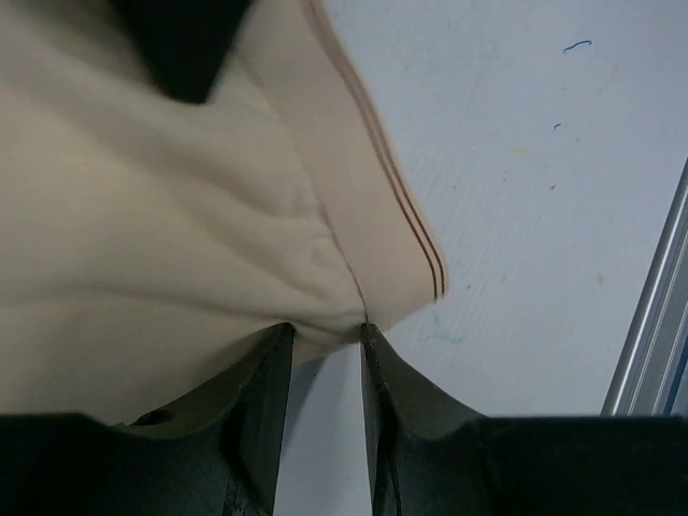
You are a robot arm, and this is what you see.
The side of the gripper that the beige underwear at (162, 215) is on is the left.
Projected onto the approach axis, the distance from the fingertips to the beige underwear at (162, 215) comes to 14 mm.
